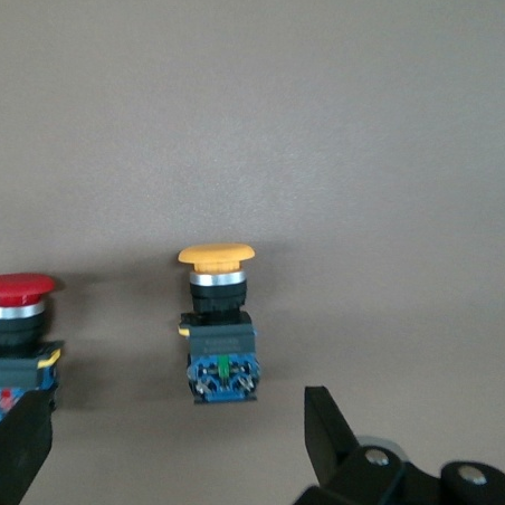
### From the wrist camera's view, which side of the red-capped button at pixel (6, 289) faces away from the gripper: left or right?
left

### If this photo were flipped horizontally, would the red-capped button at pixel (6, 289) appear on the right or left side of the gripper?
right

